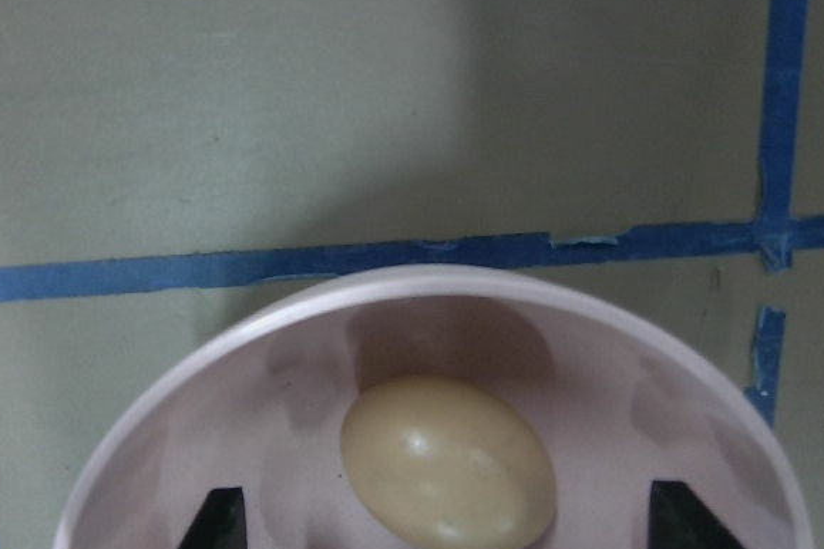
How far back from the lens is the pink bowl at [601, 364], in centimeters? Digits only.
17.0

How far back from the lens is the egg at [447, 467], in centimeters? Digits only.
15.8

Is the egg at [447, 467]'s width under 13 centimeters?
Yes

